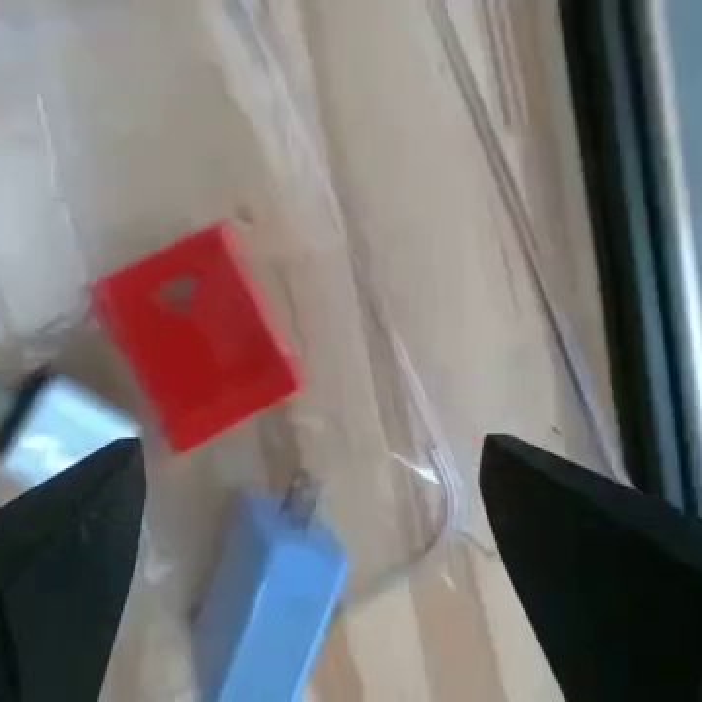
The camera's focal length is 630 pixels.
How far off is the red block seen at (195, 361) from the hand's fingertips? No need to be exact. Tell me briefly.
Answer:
Distance is 82 mm.
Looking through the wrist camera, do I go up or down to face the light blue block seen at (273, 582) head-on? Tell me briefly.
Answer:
The answer is down.
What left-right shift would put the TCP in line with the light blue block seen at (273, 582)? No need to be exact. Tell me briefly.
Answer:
For the light blue block seen at (273, 582): 9 mm to the left.
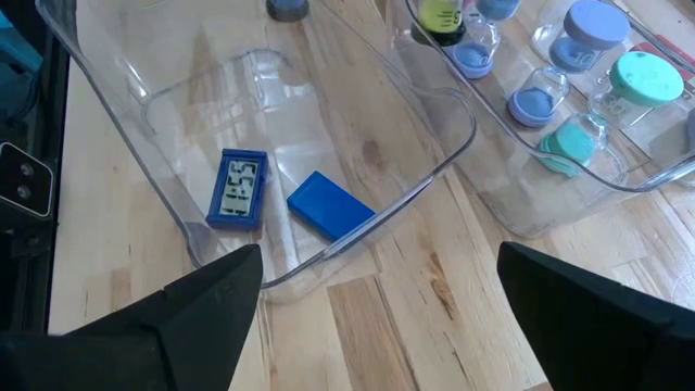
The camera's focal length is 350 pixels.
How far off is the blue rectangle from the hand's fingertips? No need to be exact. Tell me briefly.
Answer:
Distance is 152 mm.
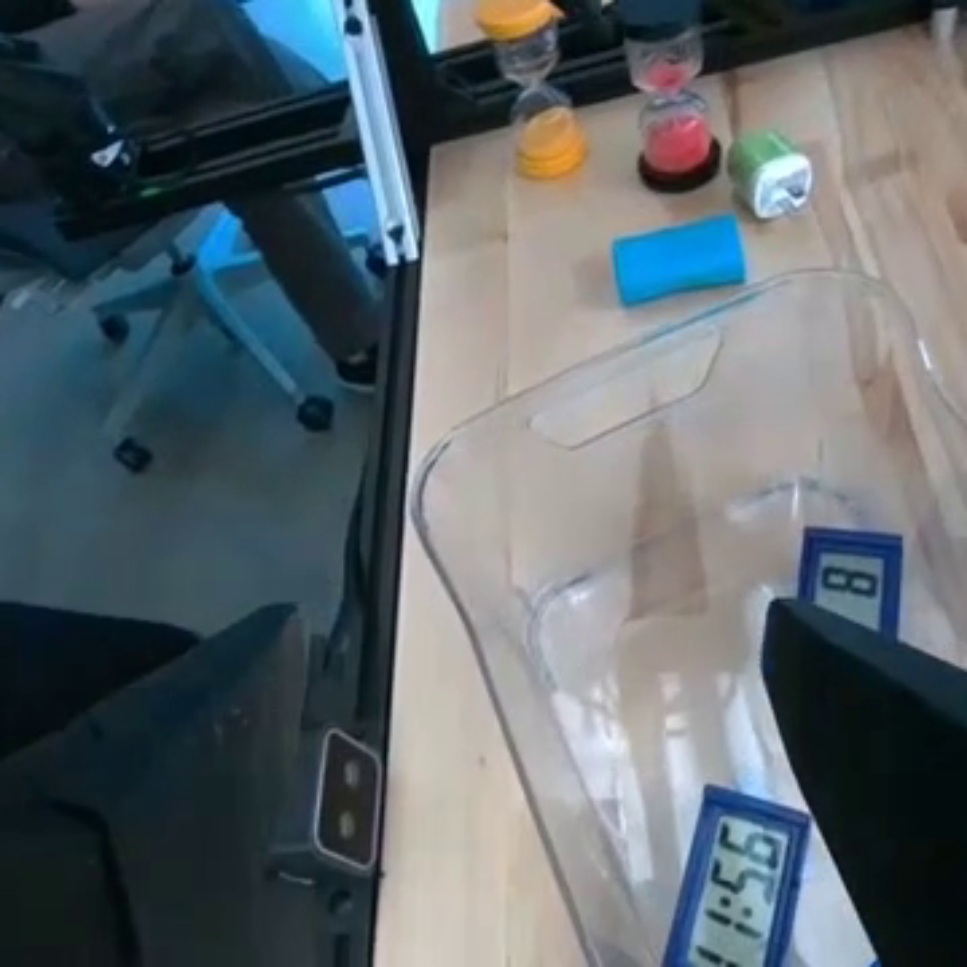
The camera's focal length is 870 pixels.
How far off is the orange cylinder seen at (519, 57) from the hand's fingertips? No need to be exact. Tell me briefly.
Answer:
Distance is 438 mm.
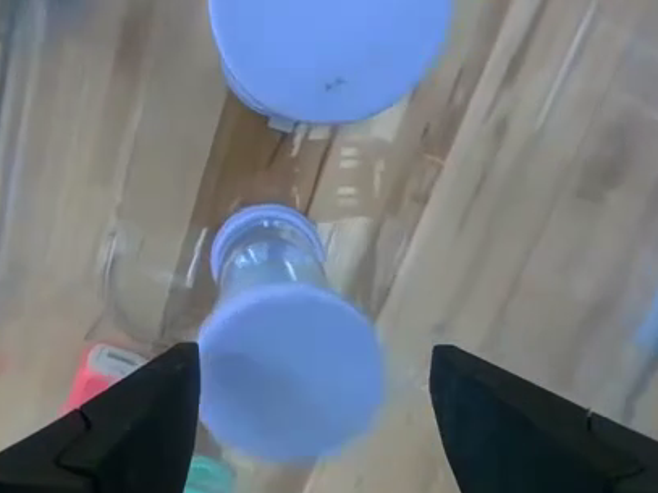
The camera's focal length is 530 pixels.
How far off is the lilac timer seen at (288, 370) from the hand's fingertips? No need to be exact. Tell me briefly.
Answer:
Distance is 9 mm.
